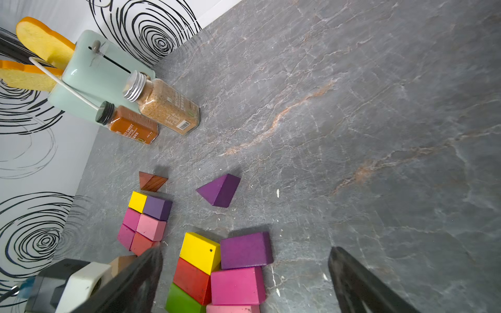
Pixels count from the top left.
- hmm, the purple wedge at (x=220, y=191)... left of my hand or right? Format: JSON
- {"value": "left"}
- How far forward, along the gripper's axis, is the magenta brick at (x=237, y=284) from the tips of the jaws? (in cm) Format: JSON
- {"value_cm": 4.4}
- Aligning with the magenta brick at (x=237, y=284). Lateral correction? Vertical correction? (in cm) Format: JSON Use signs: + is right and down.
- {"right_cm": -0.9, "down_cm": 10.4}
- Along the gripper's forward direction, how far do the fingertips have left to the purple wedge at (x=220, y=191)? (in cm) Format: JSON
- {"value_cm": 11.0}
